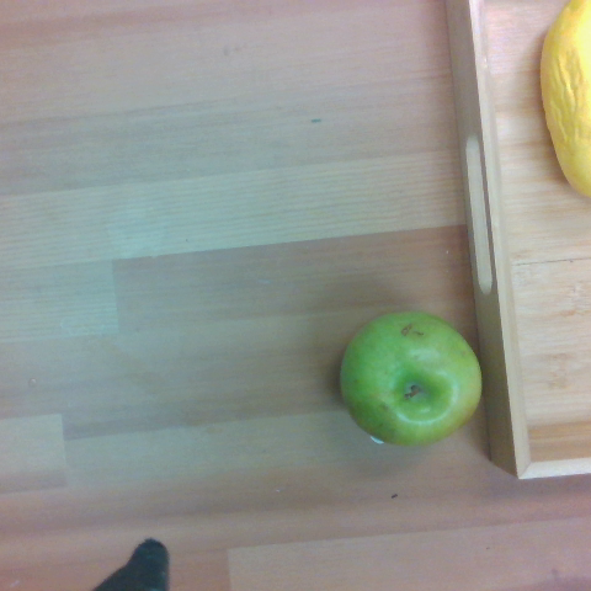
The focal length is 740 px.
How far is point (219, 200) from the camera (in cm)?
43.9
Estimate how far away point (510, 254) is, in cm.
43.0
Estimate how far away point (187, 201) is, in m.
0.44
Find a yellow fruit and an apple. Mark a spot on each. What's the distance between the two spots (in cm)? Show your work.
Yellow fruit: pixel (569, 104), depth ≈ 40.9 cm
Apple: pixel (409, 378), depth ≈ 37.2 cm
Offset across the image ≈ 17.4 cm
Depth offset = 40.9 - 37.2 = 3.7 cm
Distance = sqrt(offset across the image^2 + depth offset^2) = sqrt(17.4^2 + 3.7^2) = 17.8 cm
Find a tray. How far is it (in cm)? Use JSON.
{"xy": [480, 246], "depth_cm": 42.0}
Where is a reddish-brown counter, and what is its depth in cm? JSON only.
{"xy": [174, 246], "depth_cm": 43.9}
